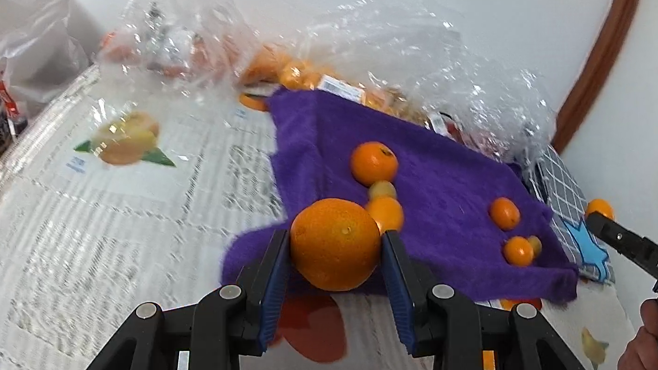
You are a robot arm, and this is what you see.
**Question:** From where the camera stands, is the purple towel or the mandarin closer?
**Answer:** The mandarin.

**Question:** To grasp the mandarin, what opening width is needed?
**Answer:** 43 millimetres.

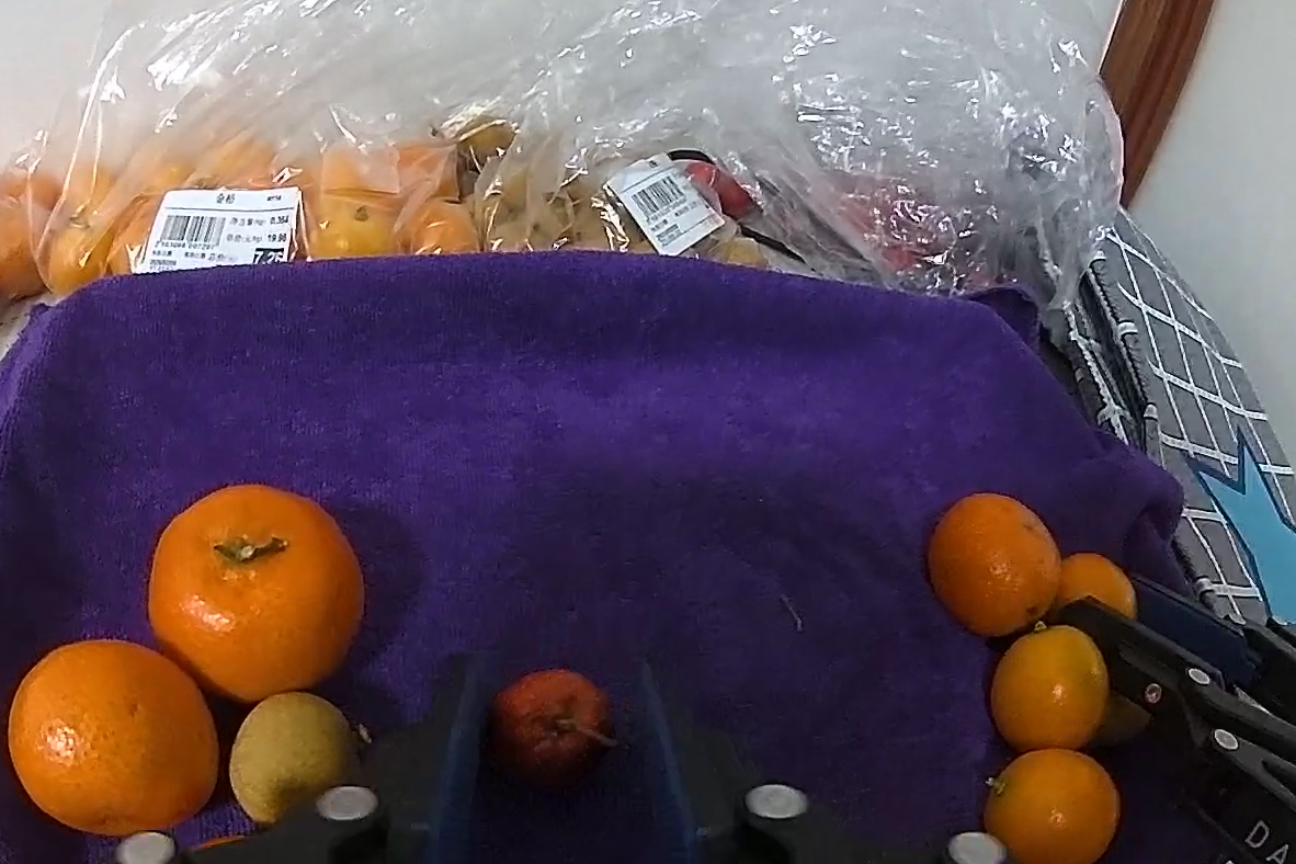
**Question:** From where the camera stands, is the purple towel or the small dark red fruit at x=552, y=725 closer?
**Answer:** The small dark red fruit.

**Question:** To grasp the small dark red fruit at x=552, y=725, what opening width is needed?
**Answer:** 22 millimetres.

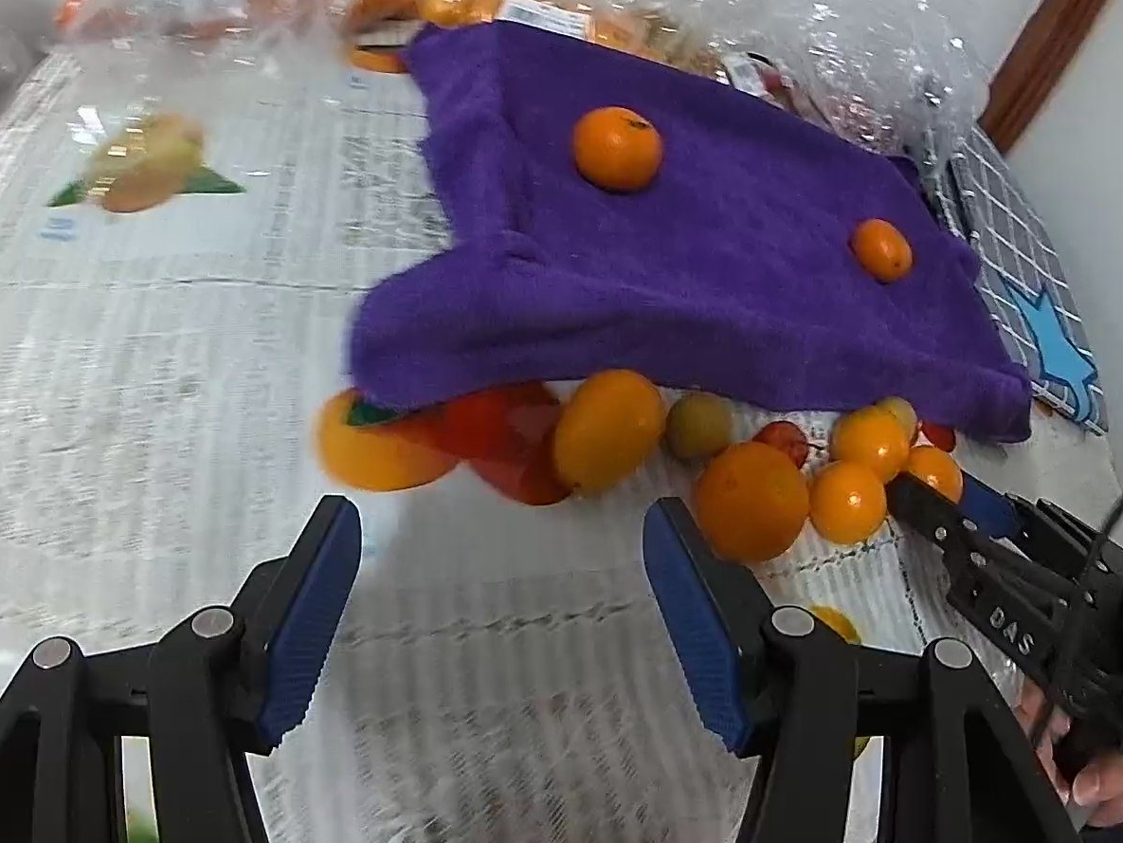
**Question:** To grasp the oval orange fruit, what opening width is needed?
**Answer:** 42 millimetres.

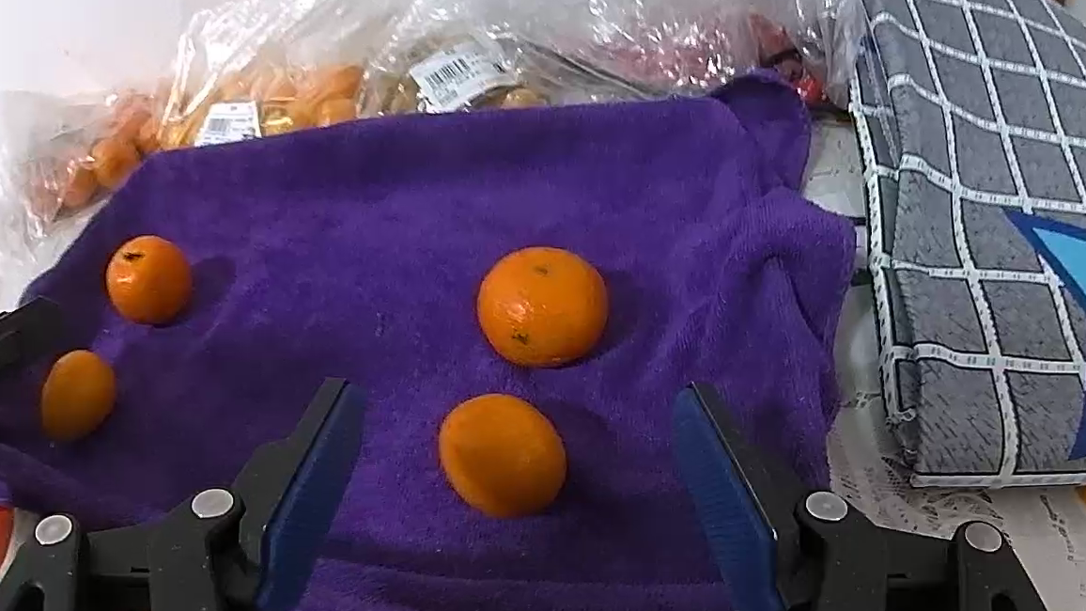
**Question:** To grasp the larger orange, what opening width is needed?
**Answer:** 42 millimetres.

